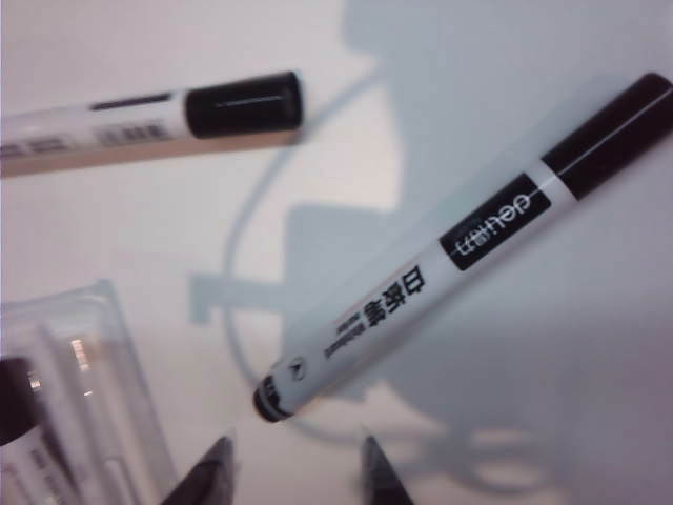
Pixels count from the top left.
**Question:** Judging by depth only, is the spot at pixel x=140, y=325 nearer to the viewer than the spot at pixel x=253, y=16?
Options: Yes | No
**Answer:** No

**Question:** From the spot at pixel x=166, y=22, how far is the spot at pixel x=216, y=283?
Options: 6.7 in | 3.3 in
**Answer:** 3.3 in

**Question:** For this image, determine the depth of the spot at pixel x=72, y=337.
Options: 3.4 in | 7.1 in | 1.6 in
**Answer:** 7.1 in

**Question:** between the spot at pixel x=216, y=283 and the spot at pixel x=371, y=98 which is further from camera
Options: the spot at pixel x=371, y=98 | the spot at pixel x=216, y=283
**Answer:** the spot at pixel x=216, y=283

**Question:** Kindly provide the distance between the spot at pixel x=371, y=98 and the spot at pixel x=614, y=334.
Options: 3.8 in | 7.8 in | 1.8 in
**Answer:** 3.8 in

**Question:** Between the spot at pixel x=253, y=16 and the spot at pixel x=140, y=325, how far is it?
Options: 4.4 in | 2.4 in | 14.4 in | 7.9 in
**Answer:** 4.4 in

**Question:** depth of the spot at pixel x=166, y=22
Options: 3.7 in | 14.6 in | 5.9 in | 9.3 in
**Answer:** 5.9 in

